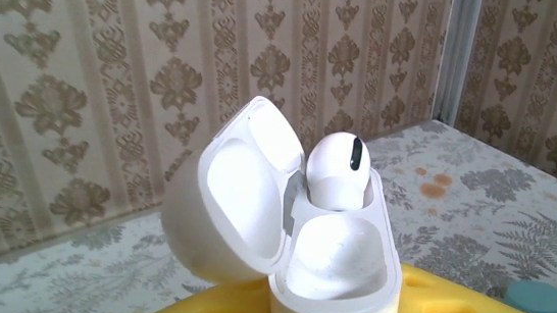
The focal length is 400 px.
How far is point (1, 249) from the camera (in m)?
0.478
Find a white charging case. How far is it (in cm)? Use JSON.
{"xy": [335, 275], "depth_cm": 6.7}
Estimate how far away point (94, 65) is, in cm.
46.0
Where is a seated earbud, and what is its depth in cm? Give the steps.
Position in the image: (337, 166)
Edges: (306, 171), (369, 171)
Size in pixels = 369 - 306 = 63 px
True size ≈ 1.5 cm
Distance = focal length * true size / size in pixels = 400 * 1.5 / 63 = 9.5 cm
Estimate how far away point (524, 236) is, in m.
0.535
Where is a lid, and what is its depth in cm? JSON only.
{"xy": [231, 194], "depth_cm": 6.1}
